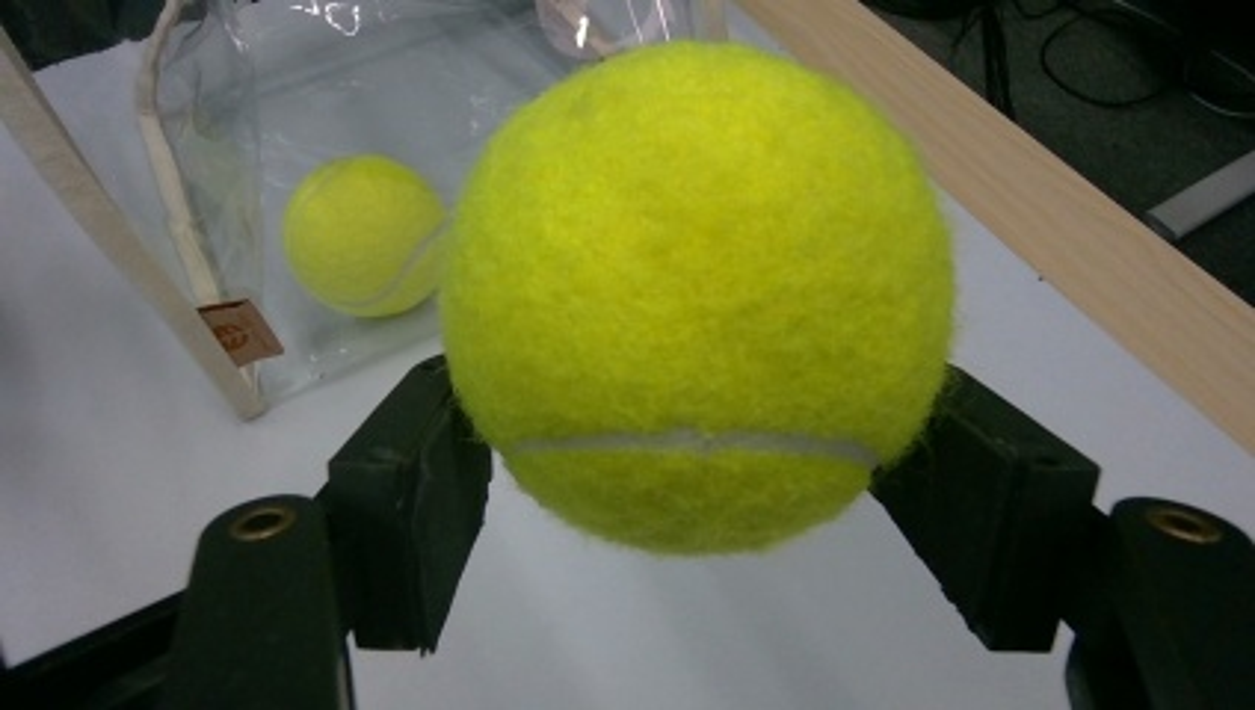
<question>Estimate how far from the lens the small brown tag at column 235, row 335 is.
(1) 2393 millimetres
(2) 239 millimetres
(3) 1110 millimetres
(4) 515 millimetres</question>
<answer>(2)</answer>
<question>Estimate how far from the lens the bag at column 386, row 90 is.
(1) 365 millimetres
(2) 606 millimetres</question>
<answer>(1)</answer>
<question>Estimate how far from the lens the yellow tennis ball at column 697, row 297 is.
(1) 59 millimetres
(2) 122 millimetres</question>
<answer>(1)</answer>
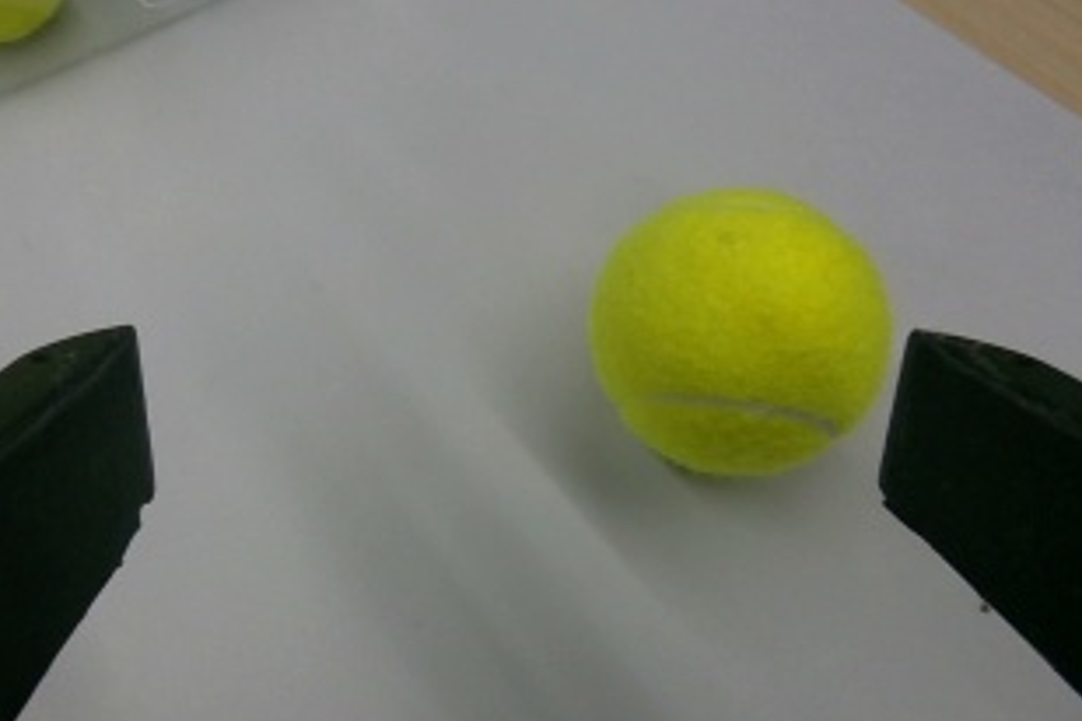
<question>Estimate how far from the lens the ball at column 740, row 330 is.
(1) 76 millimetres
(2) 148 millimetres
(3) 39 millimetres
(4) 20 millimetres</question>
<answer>(2)</answer>
